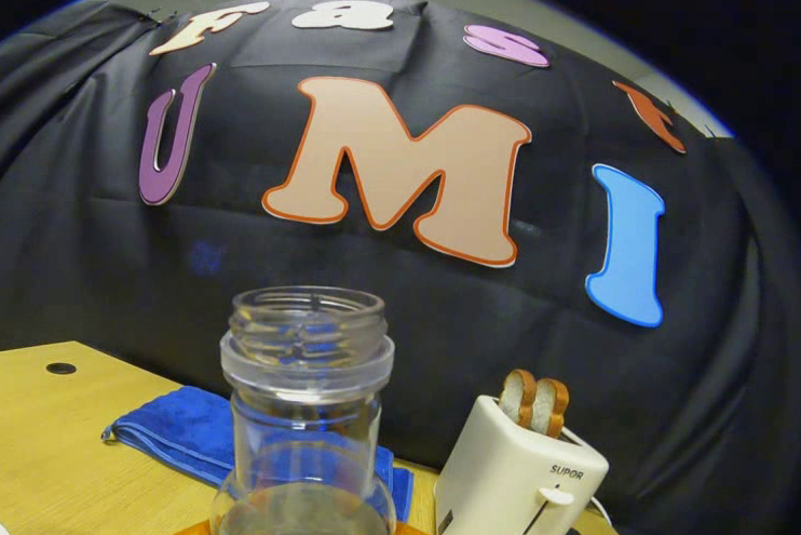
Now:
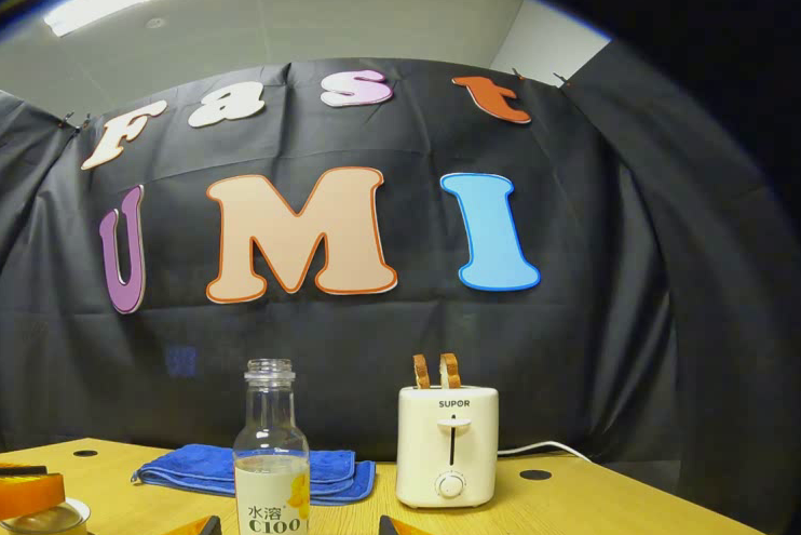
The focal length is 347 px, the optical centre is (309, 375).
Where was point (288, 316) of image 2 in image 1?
[364, 256]
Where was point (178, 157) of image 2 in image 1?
[269, 50]
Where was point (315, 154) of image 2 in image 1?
[450, 84]
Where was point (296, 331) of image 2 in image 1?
[368, 279]
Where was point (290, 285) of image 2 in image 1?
[379, 220]
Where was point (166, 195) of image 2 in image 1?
[242, 82]
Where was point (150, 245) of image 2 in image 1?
[203, 131]
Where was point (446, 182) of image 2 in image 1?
[599, 171]
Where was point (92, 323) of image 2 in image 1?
[109, 210]
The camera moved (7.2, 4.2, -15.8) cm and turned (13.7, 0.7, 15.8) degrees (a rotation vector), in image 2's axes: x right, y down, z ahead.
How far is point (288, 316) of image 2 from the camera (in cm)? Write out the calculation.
Match in image 1: (364, 256)
Lens distortion: too large to triangulate
Estimated depth ≈ 64.4 cm
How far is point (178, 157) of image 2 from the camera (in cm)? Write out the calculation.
Match in image 1: (269, 50)
Lens distortion: too large to triangulate
Estimated depth ≈ 69.1 cm
